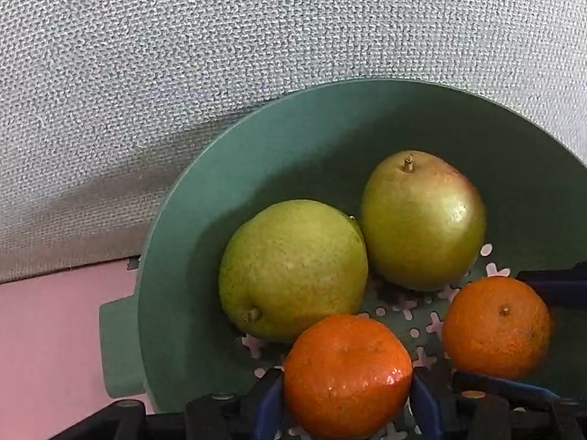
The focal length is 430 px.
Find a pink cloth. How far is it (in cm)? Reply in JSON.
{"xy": [19, 359], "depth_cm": 19.5}
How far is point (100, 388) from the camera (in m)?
0.192
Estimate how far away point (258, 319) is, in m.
0.163
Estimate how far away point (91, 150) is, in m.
0.163
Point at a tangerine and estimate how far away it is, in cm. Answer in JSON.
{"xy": [348, 370], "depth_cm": 12.8}
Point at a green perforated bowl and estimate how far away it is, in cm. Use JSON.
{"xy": [170, 344], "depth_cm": 14.1}
